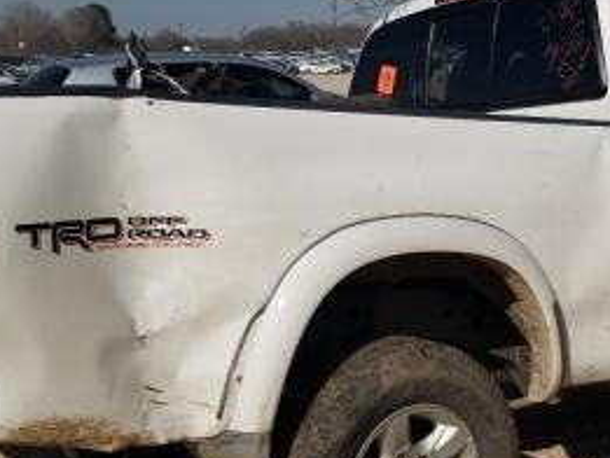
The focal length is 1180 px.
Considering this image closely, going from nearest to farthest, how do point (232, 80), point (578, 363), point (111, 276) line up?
point (111, 276), point (578, 363), point (232, 80)

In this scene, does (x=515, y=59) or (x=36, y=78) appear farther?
(x=36, y=78)

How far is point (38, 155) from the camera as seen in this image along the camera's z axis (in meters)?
2.91

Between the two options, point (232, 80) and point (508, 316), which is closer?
point (508, 316)

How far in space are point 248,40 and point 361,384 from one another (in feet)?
253

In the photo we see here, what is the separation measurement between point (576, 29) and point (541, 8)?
216mm

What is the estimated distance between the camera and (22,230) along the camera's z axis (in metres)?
2.90

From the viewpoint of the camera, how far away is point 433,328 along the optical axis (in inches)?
153

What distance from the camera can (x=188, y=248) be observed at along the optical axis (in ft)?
9.96

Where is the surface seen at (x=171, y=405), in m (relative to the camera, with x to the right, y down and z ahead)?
(-0.34, 0.46, 3.09)

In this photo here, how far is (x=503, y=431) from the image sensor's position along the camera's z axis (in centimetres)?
353

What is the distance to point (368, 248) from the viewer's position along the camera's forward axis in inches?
128

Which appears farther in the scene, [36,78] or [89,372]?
[36,78]

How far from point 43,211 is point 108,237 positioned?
17 centimetres

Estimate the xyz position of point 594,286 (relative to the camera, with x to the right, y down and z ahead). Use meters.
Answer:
(0.93, 0.18, 3.71)

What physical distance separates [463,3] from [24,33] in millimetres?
63071

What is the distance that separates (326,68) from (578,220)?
68034 millimetres

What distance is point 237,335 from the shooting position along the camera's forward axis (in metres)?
3.11

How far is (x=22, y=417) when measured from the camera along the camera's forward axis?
9.76 ft

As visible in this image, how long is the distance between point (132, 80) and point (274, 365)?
1.33 meters

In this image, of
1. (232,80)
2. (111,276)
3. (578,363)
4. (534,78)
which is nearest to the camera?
(111,276)

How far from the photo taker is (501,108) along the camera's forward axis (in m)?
4.49

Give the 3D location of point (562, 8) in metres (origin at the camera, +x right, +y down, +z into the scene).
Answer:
(0.95, -0.81, 4.32)
